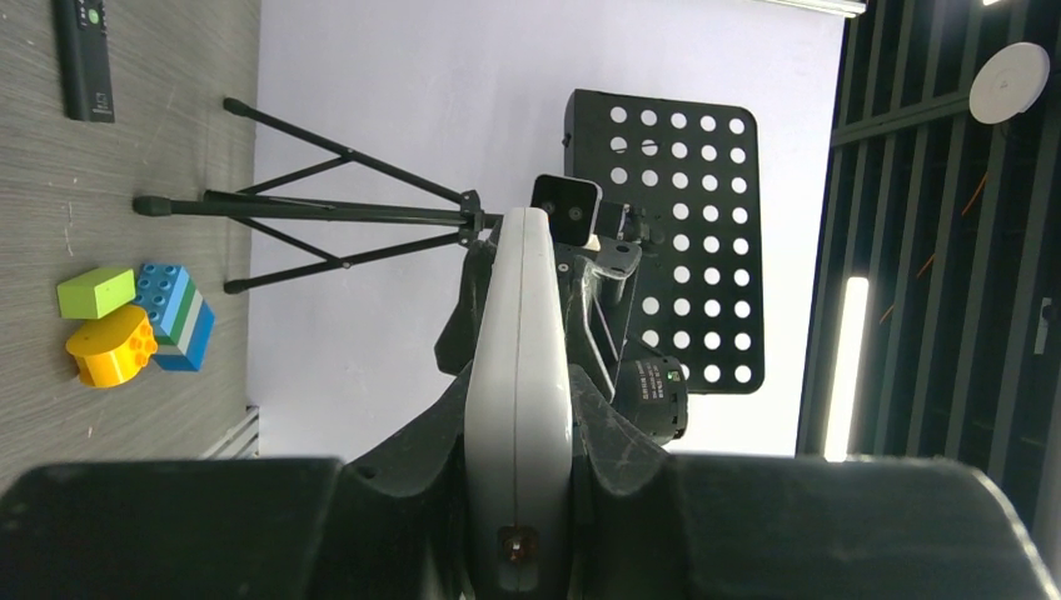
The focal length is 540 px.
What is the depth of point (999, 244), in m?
1.812
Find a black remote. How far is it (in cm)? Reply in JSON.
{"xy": [90, 63], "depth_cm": 37.9}
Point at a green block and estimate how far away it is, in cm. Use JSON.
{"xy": [100, 290], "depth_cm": 38.6}
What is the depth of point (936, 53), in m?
2.065
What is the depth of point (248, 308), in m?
0.765
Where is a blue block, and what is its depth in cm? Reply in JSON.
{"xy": [174, 363], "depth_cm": 51.7}
